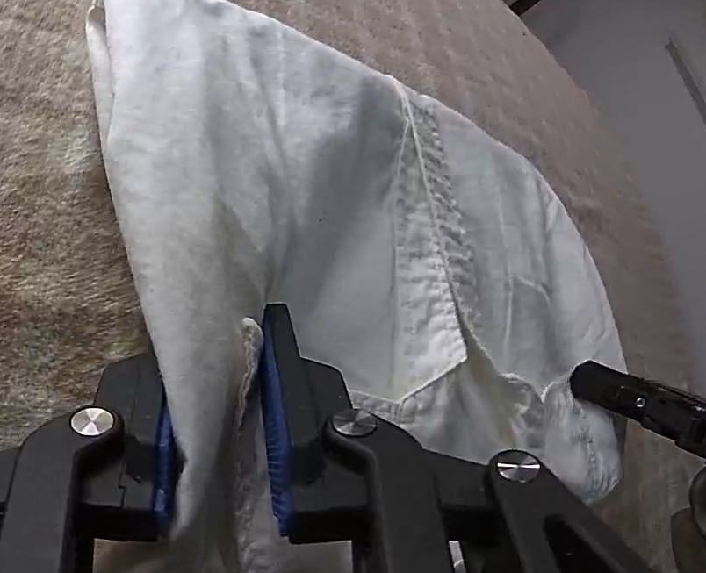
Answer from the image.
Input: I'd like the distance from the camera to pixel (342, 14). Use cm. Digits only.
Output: 27.6
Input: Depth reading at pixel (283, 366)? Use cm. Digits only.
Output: 10.0
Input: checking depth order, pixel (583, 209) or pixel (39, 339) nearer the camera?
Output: pixel (39, 339)
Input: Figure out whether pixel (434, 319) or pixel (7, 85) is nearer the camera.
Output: pixel (7, 85)
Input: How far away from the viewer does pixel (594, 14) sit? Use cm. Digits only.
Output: 135.8
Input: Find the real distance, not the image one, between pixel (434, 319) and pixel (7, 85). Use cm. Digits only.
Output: 15.5
